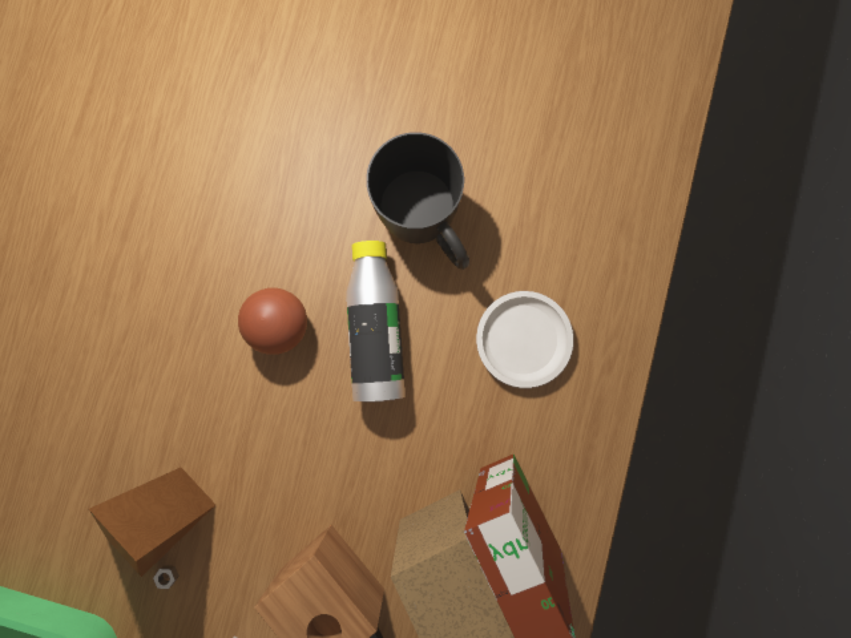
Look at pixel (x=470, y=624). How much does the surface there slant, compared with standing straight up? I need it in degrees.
About 90 deg.
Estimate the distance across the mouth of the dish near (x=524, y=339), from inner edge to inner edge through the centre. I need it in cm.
About 7.5cm.
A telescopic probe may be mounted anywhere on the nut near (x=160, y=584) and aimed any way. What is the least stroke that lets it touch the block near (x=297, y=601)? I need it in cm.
About 8.9cm.
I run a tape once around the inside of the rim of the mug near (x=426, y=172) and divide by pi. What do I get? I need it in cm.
About 7.3cm.
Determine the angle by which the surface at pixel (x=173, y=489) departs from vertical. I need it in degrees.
About 0 deg.
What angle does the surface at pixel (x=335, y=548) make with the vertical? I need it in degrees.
About 0 deg.
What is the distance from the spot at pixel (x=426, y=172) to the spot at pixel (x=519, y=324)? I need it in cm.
About 16.2cm.
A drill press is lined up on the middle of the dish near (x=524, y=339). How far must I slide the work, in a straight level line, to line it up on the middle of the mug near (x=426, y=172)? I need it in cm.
About 15.4cm.
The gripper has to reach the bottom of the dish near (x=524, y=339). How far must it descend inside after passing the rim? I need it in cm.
About 1.0cm.
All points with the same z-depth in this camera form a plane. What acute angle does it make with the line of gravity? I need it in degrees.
About 86 deg.
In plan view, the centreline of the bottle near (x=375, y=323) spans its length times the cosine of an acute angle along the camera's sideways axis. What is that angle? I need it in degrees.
About 86 deg.
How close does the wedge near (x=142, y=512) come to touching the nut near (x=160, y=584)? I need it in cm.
About 0.7cm.
